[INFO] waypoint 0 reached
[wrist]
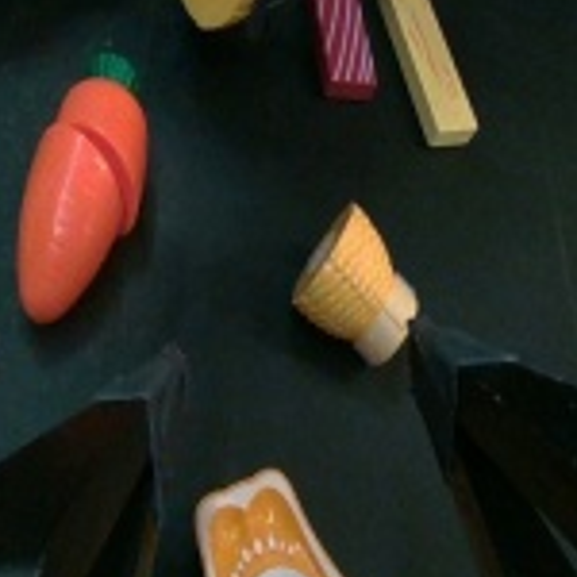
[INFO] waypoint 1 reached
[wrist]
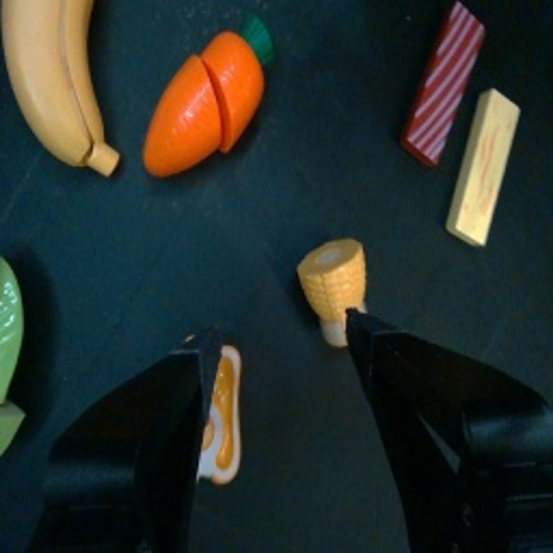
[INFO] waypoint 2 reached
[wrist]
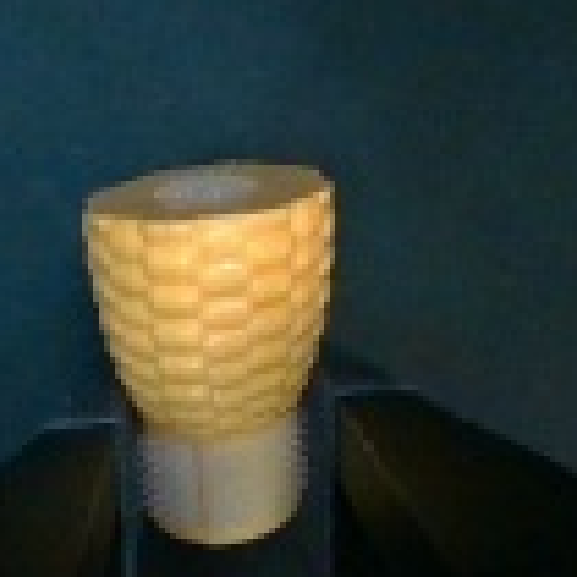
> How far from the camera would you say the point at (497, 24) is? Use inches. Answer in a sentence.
The camera sees the point at (497, 24) at a depth of 6.3 inches.
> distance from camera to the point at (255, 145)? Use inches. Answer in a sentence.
Relative to the camera, the point at (255, 145) sits at a depth of 6.0 inches.
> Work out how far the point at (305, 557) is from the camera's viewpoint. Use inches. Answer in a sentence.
The distance between the camera and the point at (305, 557) comes out to 6.2 inches.
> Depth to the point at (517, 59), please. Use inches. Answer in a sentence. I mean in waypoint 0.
The point at (517, 59) has a depth from the camera of 13.1 inches.
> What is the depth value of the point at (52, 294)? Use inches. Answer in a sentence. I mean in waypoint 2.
Relative to the camera, the point at (52, 294) sits at a depth of 5.8 inches.
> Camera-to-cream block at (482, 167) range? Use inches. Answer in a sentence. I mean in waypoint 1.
The distance between the lens and the cream block at (482, 167) is 9.1 inches.
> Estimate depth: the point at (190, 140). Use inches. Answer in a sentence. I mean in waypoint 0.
Seen from the camera, the point at (190, 140) lies at a depth of 9.9 inches.
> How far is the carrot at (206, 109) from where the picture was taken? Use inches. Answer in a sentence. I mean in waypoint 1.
The distance between the camera and the carrot at (206, 109) comes out to 6.7 inches.
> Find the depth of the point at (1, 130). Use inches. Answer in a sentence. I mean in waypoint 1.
The point at (1, 130) has a depth from the camera of 7.0 inches.
